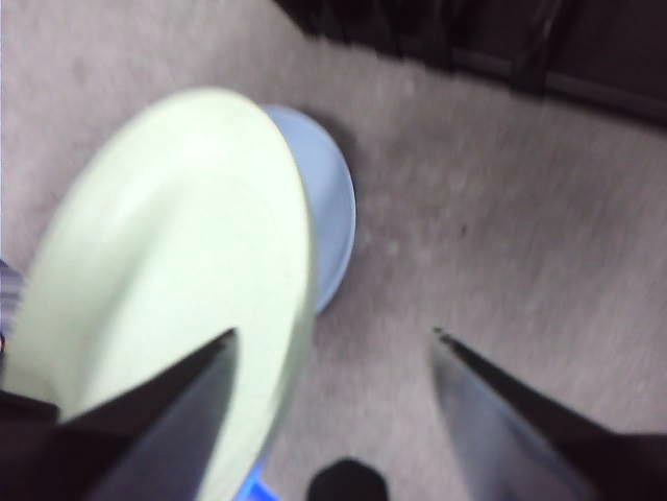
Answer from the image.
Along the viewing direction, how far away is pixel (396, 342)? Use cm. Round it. 36
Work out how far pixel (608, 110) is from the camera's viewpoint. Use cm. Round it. 31
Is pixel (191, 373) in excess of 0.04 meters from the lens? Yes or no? Yes
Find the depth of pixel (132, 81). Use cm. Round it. 52
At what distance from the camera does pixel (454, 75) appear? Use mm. 363
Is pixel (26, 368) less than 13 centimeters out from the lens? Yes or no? No
